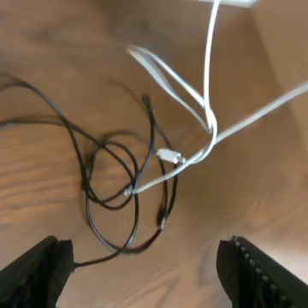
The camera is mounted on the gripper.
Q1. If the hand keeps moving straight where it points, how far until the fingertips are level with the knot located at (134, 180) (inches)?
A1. 12.6 inches

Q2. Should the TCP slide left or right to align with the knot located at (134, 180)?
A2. left

